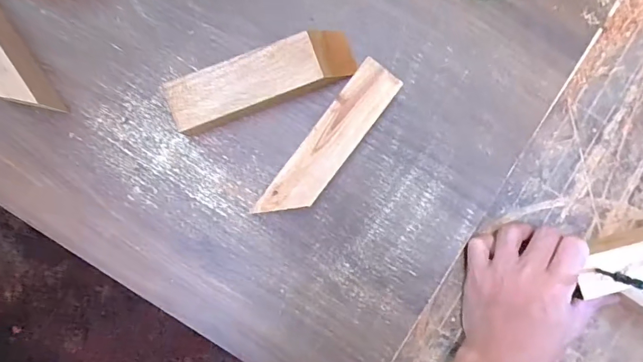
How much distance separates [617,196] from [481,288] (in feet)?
0.551

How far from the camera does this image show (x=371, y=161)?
1.219 ft

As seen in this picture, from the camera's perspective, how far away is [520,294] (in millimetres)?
338

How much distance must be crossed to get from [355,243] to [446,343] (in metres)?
0.131

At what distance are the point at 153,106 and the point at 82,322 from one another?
4.023 ft

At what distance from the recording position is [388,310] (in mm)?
369

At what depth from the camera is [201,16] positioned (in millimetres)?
368

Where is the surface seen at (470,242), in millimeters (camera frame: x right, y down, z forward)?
(136, 56, 375)

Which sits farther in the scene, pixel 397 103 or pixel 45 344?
pixel 45 344

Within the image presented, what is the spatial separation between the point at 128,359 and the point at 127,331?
0.095 metres

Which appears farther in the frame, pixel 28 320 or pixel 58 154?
pixel 28 320

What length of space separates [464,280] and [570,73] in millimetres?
217

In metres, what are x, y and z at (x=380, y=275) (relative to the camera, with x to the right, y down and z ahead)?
(0.053, 0.085, 0.370)

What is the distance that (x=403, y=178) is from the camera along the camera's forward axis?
1.224 ft

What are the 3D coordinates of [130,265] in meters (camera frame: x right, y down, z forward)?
(-0.169, 0.075, 0.364)

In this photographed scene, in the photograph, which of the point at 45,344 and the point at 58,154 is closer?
the point at 58,154

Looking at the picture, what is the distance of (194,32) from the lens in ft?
1.206

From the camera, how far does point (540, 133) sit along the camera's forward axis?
0.390 meters

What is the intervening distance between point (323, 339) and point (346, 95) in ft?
0.709

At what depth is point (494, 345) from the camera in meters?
0.339

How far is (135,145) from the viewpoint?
0.366m
